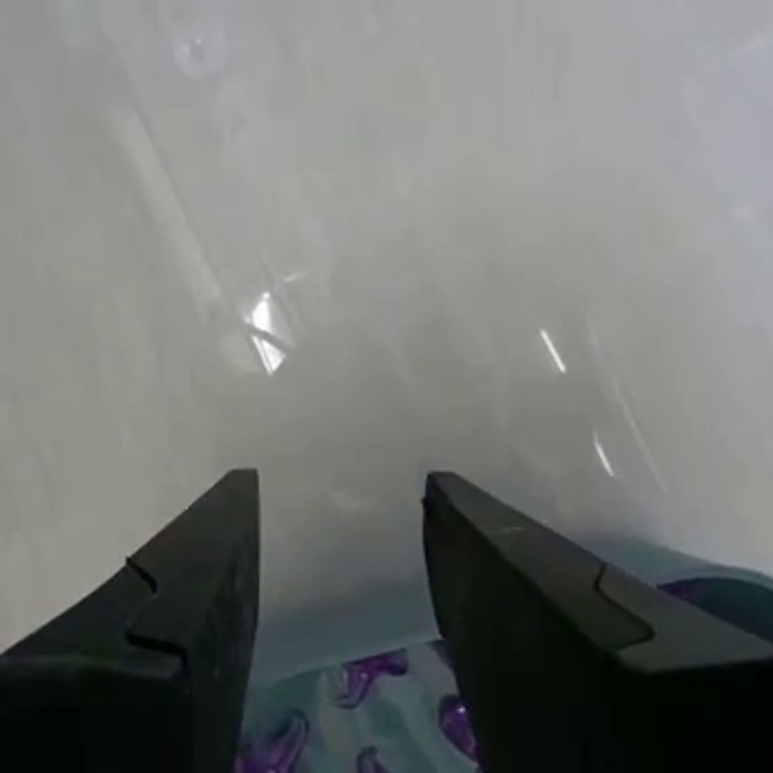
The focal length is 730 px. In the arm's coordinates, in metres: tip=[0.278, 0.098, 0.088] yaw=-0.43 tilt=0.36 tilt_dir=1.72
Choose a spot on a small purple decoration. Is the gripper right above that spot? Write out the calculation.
Small purple decoration: at (362, 672)
Where the gripper would land: (399, 438)
Offset right in the image ≈ -0.009 m
Offset up in the image ≈ -0.066 m
Image right, in the arm's axes = (cos(yaw), sin(yaw)) = (cos(-0.43), sin(-0.43)) = (0.909, -0.417)
Image up, in the arm's axes = (-sin(yaw), cos(yaw)) = (0.417, 0.909)
Move = offset right × image right + offset up × image up = -0.009 × (0.909, -0.417) + (-0.066) × (0.417, 0.909) = (-0.036, -0.056) m
New position = tip + move = (0.278, 0.098) + (-0.036, -0.056) = (0.242, 0.042) m
Distance to move = √((-0.036)² + (-0.056)²) = 0.067 m
Lined up (within 0.02 m)? 0.067 ≥ 0.02, so no
